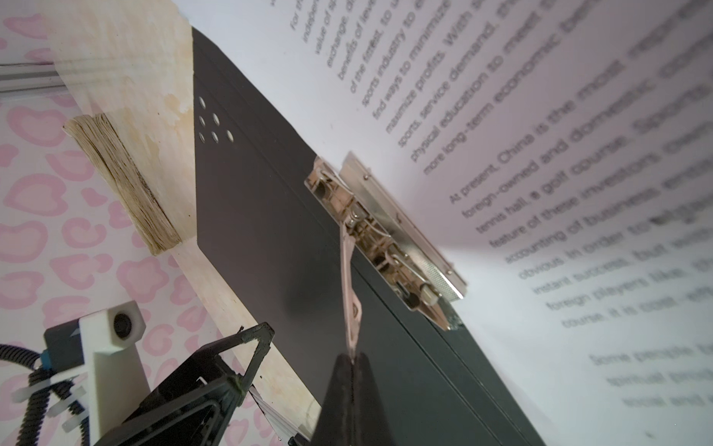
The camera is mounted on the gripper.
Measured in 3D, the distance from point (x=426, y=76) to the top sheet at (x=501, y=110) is 2.5 cm.
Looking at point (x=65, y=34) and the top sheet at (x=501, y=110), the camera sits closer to the top sheet at (x=501, y=110).
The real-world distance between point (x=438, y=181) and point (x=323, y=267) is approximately 9.9 cm.
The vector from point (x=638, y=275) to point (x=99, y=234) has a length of 71.9 cm.
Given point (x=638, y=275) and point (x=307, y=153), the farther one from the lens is point (x=307, y=153).
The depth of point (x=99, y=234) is 49.3 cm.
